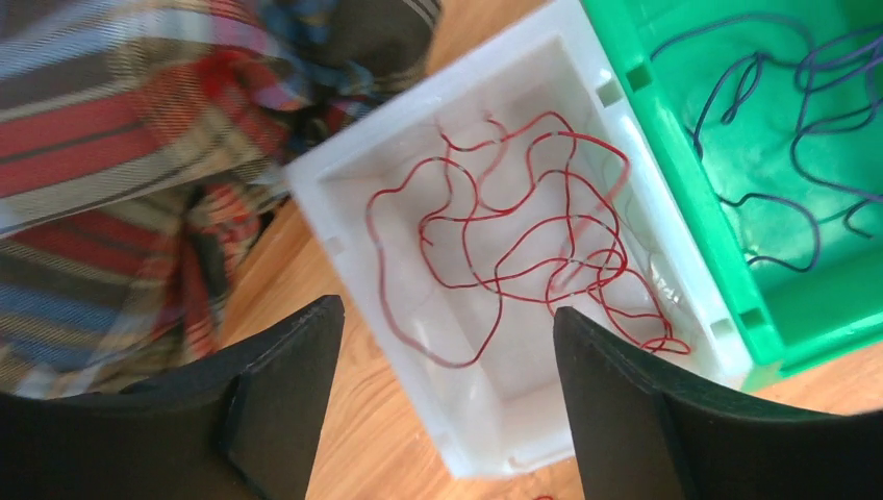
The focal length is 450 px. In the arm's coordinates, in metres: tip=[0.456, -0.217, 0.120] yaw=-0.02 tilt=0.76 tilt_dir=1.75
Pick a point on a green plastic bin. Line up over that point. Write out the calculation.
Green plastic bin: at (807, 315)
Where the gripper would land: (483, 266)
Gap right in the picture ≈ 0.144 m
Gap up in the picture ≈ -0.011 m
Picture right, in the arm's axes = (cos(yaw), sin(yaw)) = (cos(-0.02), sin(-0.02)) = (1.000, -0.020)
Picture up, in the arm's axes = (-sin(yaw), cos(yaw)) = (0.020, 1.000)
Move = gap right * picture right + gap up * picture up = 0.144 * (1.000, -0.020) + (-0.011) * (0.020, 1.000) = (0.144, -0.014) m
Goal = tip + move = (0.456, -0.217) + (0.144, -0.014) = (0.600, -0.231) m
Distance to move = sqrt(0.144^2 + (-0.014)^2) = 0.145 m
Lined up before the move (within 0.02 m)? 0.145 >= 0.02, so no
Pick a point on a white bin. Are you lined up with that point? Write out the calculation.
White bin: at (488, 405)
Where the gripper would land: (483, 266)
Gap right in the picture ≈ 0.007 m
Gap up in the picture ≈ -0.068 m
Picture right, in the arm's axes = (cos(yaw), sin(yaw)) = (cos(-0.02), sin(-0.02)) = (1.000, -0.020)
Picture up, in the arm's axes = (-sin(yaw), cos(yaw)) = (0.020, 1.000)
Move = gap right * picture right + gap up * picture up = 0.007 * (1.000, -0.020) + (-0.068) * (0.020, 1.000) = (0.006, -0.068) m
Goal = tip + move = (0.456, -0.217) + (0.006, -0.068) = (0.462, -0.285) m
Distance to move = sqrt(0.006^2 + (-0.068)^2) = 0.068 m
Lined up (within 0.02 m)? 0.068 >= 0.02, so no
